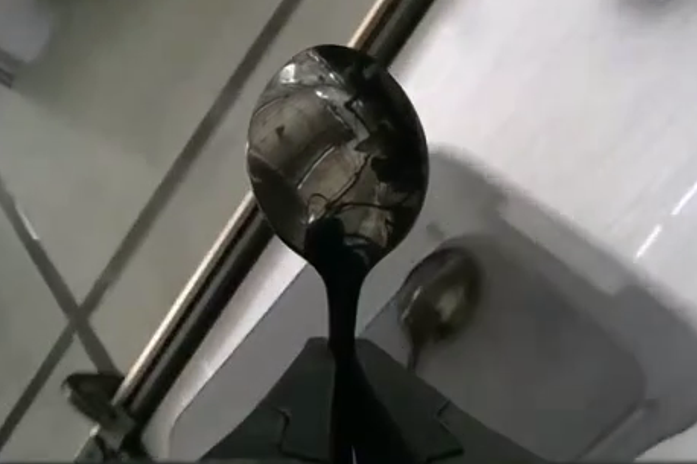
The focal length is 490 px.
breadth of the silver spoon at <439, 297>: 53 millimetres
